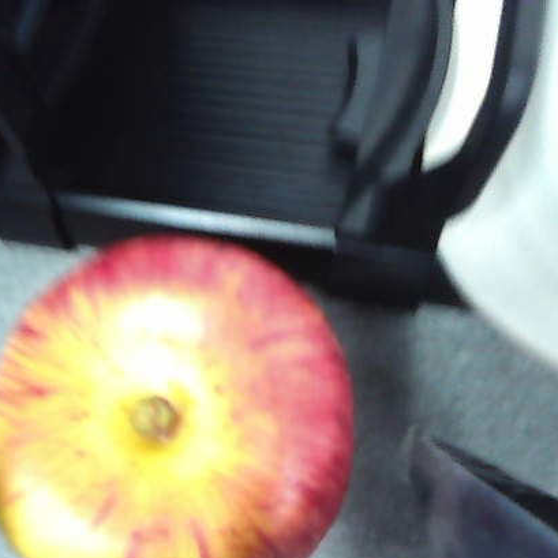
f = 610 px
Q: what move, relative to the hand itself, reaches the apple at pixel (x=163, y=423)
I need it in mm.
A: left by 6, up by 22, back by 29
